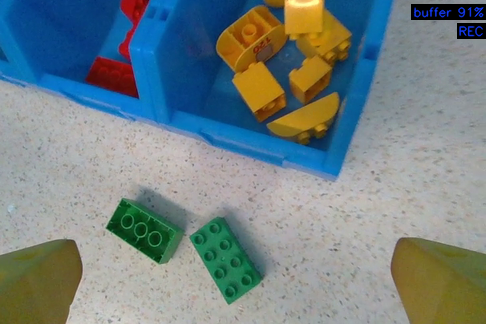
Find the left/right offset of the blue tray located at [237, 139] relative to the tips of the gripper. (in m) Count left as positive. -0.004
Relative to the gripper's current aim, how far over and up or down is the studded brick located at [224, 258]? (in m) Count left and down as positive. (+0.007, +0.131)
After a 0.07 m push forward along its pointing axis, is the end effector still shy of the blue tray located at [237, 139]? yes
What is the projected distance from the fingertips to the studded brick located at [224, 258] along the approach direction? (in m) 0.120
